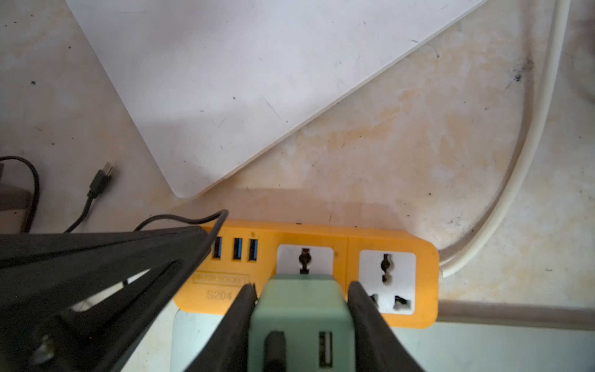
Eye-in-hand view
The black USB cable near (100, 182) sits 15.3cm from the camera.
